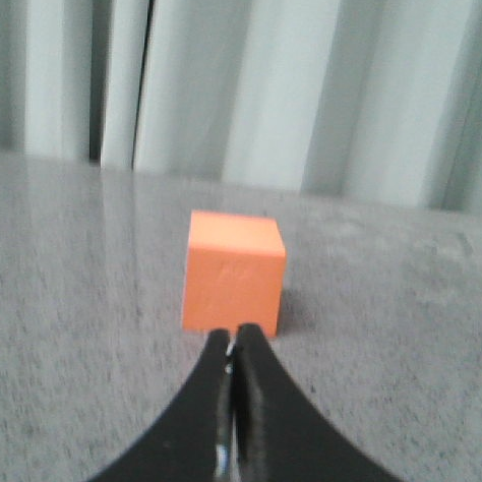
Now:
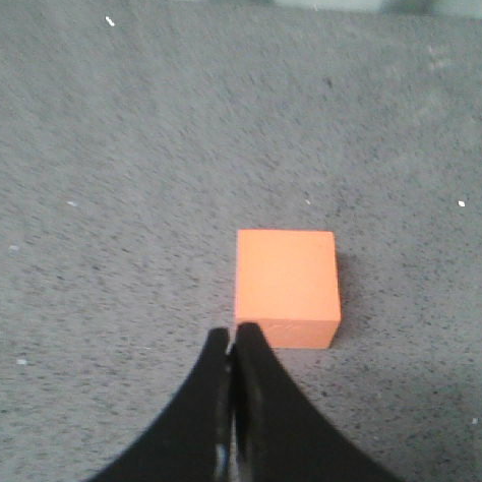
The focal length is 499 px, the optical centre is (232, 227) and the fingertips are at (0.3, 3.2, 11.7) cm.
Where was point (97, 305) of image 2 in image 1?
[38, 299]
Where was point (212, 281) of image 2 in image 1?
[159, 292]
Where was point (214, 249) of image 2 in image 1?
[162, 274]
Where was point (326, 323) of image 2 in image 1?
[273, 261]
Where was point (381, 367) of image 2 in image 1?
[331, 352]
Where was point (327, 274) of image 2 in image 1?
[273, 237]
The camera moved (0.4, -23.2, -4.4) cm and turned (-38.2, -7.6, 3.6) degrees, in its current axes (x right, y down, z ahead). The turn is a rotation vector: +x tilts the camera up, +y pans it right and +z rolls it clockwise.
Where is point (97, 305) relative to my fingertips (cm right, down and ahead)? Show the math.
In image 1: (38, 299)
Lens distortion: small
Without the rotation = (38, 299) rotated by (38.2, 7.6, -3.6) degrees = (87, -44)
Disparity in y = -44 - 305 = -349 px
Pixels from centre = -44 - 227 = -271 px
Depth = (focal length * move down - pixels from centre * move ahead) / disparity = (499 * (-23.2) - (-271) * (-4.4)) / (-349) = (-11576.8 - 1192.4) / (-349) = -12769.2 / (-349) = 36.6 cm
Right of the camera = (x - centre x) * depth / focal length = (97 - 232) * 36.6 / 499 = -9.9 cm
Down from the camera = (y - centre y) * depth / focal length = (305 - 227) * 36.6 / 499 = 5.7 cm
From the fingertips = (right, down, depth) - fingertips = (-9.9, 5.7, 36.6) - (0.3, 3.2, 11.7) = (-10.2, 2.5, 24.9) cm
Is that point where the fingertips would close? no
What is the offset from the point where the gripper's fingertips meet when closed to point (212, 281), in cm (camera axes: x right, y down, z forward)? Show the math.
In image 1: (159, 292)
Lens distortion: small
Without the rotation = (159, 292) rotated by (38.2, 7.6, -3.6) degrees = (215, -66)
Disparity in y = -66 - 281 = -347 px
Pixels from centre = -66 - 227 = -293 px
Depth = (focal length * move down - pixels from centre * move ahead) / disparity = (499 * (-23.2) - (-293) * (-4.4)) / (-347) = (-11576.8 - 1289.2) / (-347) = -12866 / (-347) = 37.1 cm
Right of the camera = (x - centre x) * depth / focal length = (212 - 232) * 37.1 / 499 = -1.5 cm
Down from the camera = (y - centre y) * depth / focal length = (281 - 227) * 37.1 / 499 = 4.0 cm
From the fingertips = (right, down, depth) - fingertips = (-1.5, 4.0, 37.1) - (0.3, 3.2, 11.7) = (-1.8, 0.8, 25.4) cm
Is that point where the fingertips would close? no
